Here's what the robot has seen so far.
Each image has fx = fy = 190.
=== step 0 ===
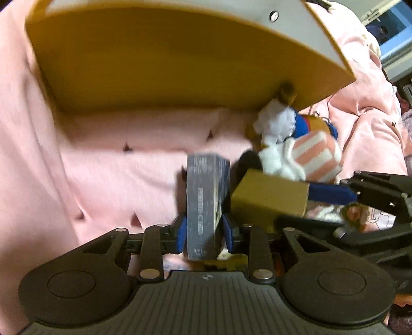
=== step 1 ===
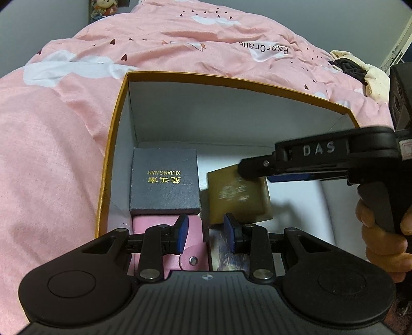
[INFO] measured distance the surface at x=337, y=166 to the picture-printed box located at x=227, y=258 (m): 0.142
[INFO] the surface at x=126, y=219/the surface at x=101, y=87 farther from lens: surface at x=101, y=87
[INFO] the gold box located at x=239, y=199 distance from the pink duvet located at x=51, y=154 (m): 0.171
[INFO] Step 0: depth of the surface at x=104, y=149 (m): 0.160
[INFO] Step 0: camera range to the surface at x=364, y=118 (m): 0.260
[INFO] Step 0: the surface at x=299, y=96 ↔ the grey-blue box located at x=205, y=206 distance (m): 0.180
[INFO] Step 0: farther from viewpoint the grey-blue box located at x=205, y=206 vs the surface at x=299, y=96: surface at x=299, y=96
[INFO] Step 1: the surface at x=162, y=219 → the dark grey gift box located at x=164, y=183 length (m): 0.038
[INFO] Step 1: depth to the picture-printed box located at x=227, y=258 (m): 0.189
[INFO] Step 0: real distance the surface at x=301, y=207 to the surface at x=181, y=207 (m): 0.108
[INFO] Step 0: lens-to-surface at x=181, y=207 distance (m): 0.180
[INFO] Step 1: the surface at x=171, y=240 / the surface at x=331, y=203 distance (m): 0.277
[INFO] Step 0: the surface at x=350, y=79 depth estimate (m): 0.164
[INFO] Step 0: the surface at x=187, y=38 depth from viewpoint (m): 0.105
